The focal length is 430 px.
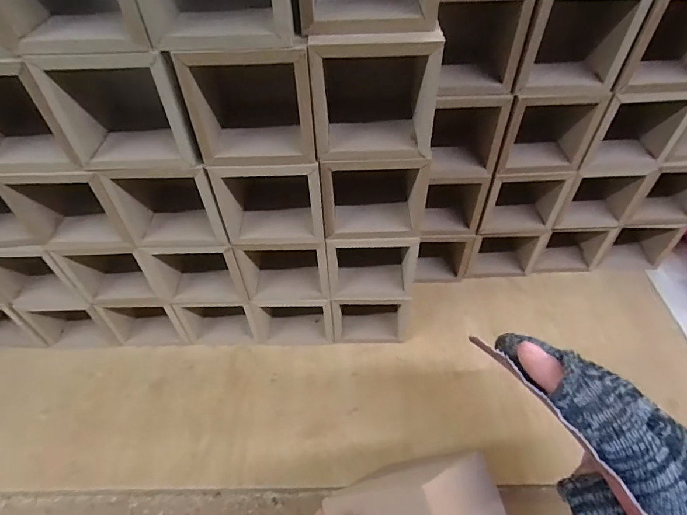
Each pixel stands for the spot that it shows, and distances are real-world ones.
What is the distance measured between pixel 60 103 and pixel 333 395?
257 mm

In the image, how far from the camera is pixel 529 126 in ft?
1.111

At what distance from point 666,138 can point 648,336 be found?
0.530 ft

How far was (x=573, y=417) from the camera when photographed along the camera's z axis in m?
0.180

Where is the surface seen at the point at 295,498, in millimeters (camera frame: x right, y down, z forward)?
(-33, 166, 296)

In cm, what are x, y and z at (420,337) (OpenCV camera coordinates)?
(6.7, 6.9, 37.0)

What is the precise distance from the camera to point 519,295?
1.275 ft

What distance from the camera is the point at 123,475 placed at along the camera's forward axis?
0.302 m

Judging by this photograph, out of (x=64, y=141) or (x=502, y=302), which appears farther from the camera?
(x=502, y=302)

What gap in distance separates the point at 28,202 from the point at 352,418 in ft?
0.851

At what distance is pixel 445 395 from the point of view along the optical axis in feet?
1.092

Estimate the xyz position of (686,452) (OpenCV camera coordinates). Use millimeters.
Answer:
(138, 78, 173)

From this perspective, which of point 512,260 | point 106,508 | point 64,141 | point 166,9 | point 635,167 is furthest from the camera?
point 512,260

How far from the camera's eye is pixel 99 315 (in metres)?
0.339

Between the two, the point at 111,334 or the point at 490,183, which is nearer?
the point at 490,183

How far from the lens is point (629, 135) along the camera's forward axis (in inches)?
12.96

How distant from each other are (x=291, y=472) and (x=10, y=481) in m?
0.197

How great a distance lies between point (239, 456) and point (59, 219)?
20.4 centimetres

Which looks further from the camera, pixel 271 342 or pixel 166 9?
pixel 271 342

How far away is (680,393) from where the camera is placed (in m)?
0.324

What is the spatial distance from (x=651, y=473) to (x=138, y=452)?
1.012ft

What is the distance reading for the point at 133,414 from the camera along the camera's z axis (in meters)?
0.327

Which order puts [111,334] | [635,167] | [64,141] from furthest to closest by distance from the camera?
[111,334]
[635,167]
[64,141]
